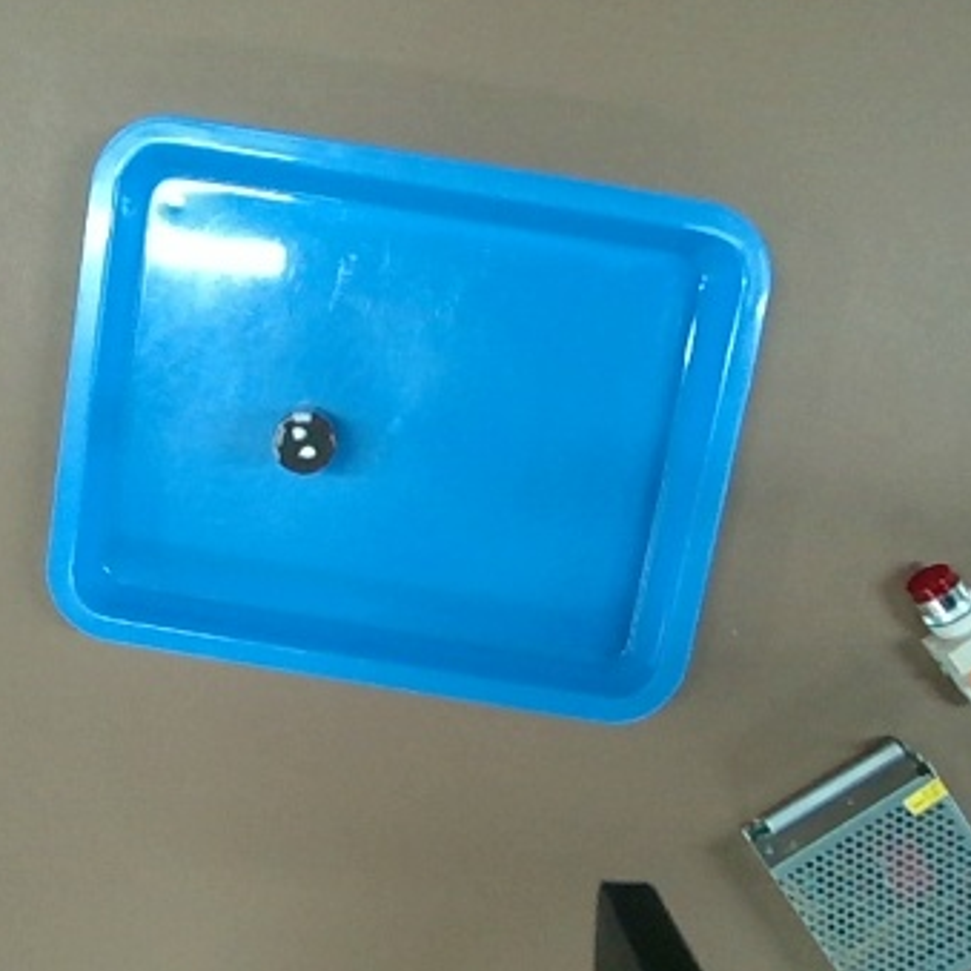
> If the camera can't move and both are equally far away, which of the blue tray seen at (517, 353) or the perforated metal box seen at (875, 854) would need a more wide-angle setting to fill the picture?
A: the perforated metal box
B: the blue tray
B
> Centered and lined up on top of the perforated metal box seen at (875, 854), would the blue tray seen at (517, 353) extend past both ends of it?
A: no
B: yes
B
> Suppose a fan blew on the perforated metal box seen at (875, 854) from the side that faces away from the centre of the picture. Which way would it get pushed, left or right?
A: left
B: right
A
